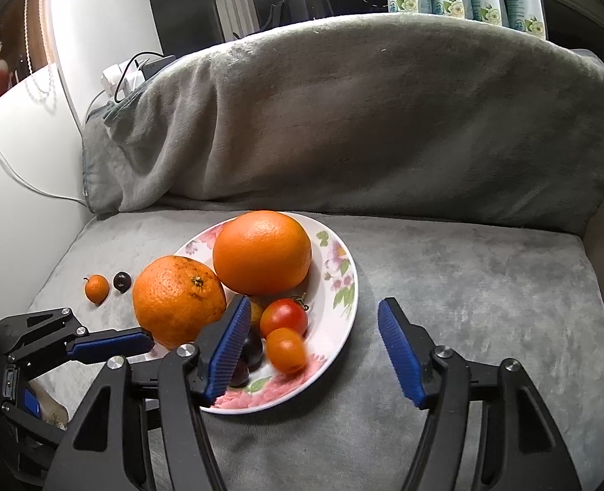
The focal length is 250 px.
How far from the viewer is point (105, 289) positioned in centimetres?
24.6

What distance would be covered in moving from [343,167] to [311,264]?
0.097 m

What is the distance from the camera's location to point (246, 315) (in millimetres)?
112

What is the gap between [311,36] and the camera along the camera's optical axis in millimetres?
150

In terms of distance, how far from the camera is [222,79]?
18.8 centimetres

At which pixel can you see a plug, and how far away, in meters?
(121,80), 0.260 meters

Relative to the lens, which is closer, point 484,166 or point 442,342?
point 442,342

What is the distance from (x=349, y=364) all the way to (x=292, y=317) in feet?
0.162

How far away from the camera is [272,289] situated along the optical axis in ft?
0.576

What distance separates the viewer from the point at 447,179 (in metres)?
0.193

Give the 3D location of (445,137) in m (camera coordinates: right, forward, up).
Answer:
(0.117, 0.170, 0.088)

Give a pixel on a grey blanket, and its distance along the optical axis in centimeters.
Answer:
(351, 112), 18.3 centimeters

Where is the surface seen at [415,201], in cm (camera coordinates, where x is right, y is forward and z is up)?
(10.9, 22.4, 4.2)

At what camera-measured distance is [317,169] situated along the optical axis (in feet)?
0.777

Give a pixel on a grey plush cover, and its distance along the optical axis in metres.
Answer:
(454, 285), 0.171 metres

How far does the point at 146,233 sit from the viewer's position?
0.321m

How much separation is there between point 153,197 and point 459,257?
39.8 cm

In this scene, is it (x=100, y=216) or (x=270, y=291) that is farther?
(x=100, y=216)

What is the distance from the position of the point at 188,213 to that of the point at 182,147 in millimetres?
101
